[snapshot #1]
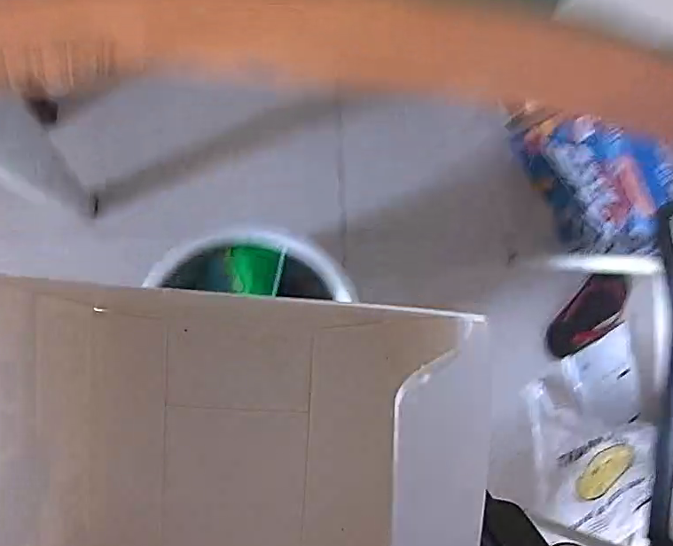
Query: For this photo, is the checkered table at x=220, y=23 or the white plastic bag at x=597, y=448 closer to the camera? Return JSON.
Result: {"estimate": "checkered table"}
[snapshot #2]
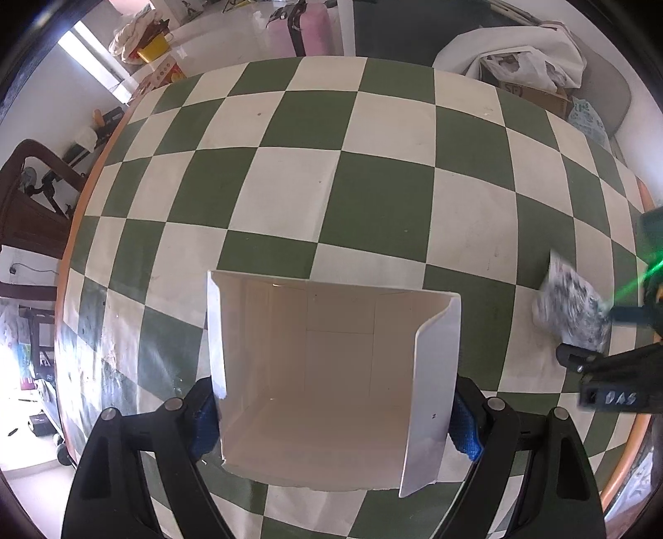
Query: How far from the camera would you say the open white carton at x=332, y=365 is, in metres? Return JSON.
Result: {"estimate_m": 0.134}
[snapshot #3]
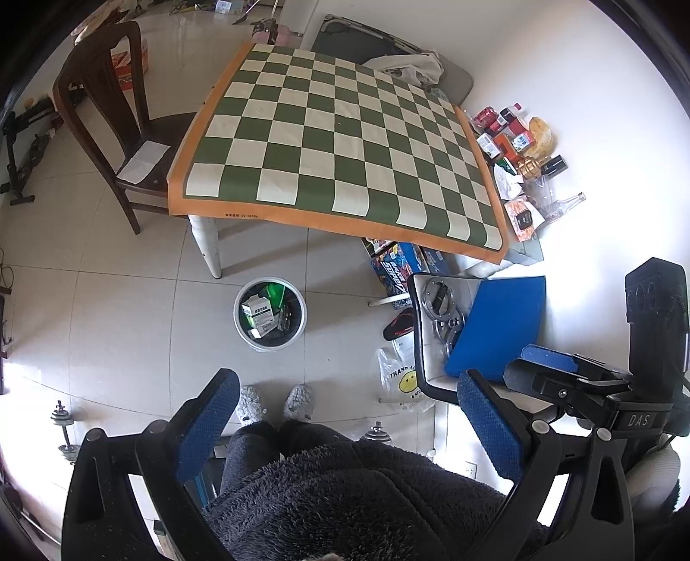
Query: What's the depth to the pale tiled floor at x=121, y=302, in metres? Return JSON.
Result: {"estimate_m": 0.842}
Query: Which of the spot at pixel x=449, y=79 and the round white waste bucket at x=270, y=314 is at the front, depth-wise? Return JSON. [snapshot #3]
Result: {"estimate": "round white waste bucket at x=270, y=314"}
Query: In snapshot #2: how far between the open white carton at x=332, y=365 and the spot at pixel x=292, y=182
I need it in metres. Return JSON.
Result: {"estimate_m": 0.139}
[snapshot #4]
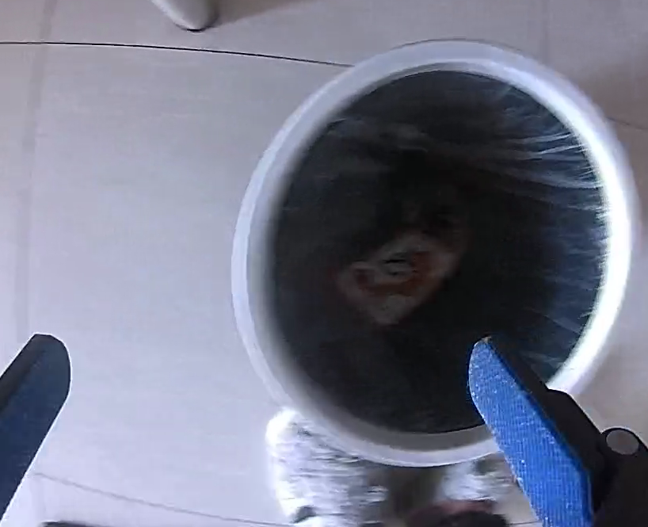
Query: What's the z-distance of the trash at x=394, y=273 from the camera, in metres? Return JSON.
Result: {"estimate_m": 0.458}
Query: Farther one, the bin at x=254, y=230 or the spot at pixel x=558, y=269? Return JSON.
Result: {"estimate": "spot at pixel x=558, y=269"}
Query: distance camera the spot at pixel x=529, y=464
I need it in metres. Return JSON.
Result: {"estimate_m": 0.087}
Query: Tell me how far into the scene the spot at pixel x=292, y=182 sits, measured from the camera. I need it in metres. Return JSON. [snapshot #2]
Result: {"estimate_m": 0.186}
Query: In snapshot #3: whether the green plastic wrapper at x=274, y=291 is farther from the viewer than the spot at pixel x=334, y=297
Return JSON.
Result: {"estimate": false}
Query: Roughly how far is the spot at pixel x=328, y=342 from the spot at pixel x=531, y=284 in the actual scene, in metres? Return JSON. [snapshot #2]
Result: {"estimate_m": 0.163}
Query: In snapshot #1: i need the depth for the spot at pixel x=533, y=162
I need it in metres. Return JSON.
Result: {"estimate_m": 0.925}
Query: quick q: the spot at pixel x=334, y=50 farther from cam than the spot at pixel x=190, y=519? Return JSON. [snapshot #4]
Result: {"estimate": false}
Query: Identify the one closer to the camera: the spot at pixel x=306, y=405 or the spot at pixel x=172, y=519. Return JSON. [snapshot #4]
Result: {"estimate": "spot at pixel x=306, y=405"}
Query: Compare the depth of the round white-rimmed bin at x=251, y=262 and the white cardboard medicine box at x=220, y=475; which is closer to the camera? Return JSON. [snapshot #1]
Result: {"estimate": "white cardboard medicine box"}
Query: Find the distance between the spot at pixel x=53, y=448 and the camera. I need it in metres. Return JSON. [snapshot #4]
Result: {"estimate_m": 0.561}
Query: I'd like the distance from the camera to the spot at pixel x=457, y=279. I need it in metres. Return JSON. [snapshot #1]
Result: {"estimate_m": 0.903}
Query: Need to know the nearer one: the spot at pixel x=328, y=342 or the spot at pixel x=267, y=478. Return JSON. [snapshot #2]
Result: {"estimate": "spot at pixel x=267, y=478"}
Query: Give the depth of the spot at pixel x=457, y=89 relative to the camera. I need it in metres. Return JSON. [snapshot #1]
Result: {"estimate_m": 0.182}
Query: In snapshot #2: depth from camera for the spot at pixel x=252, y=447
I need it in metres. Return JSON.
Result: {"estimate_m": 0.086}
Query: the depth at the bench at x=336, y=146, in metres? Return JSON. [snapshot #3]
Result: {"estimate_m": 0.523}
